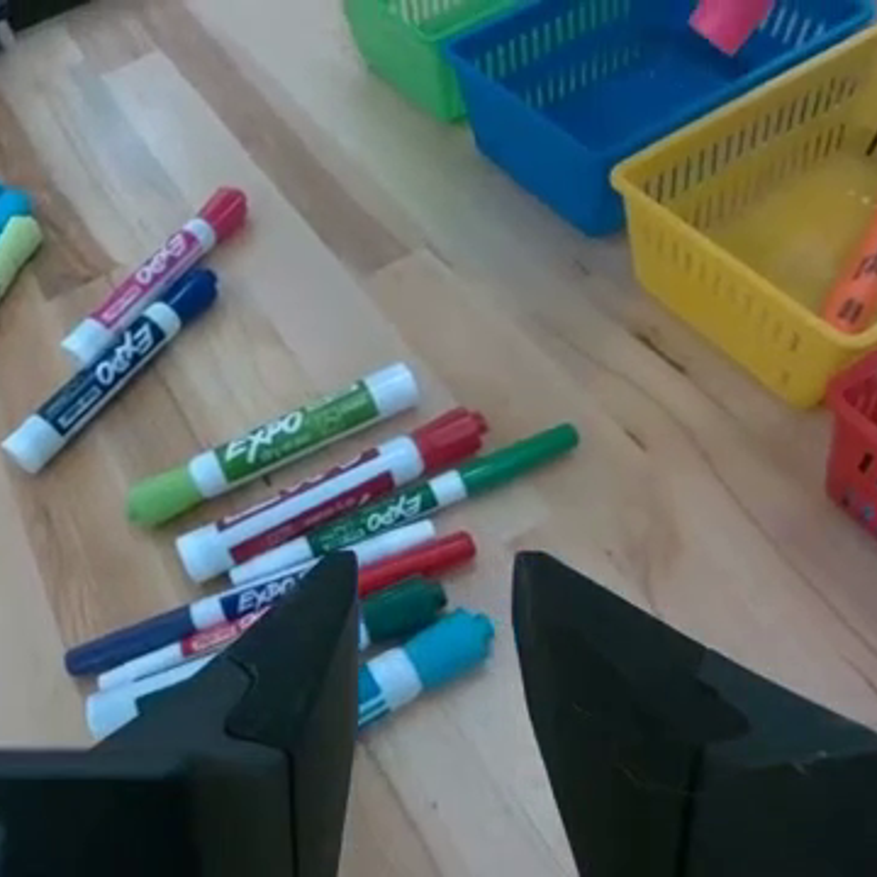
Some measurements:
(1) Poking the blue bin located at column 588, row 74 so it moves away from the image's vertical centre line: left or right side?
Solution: Left.
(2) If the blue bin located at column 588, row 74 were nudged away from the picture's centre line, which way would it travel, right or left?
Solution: Right.
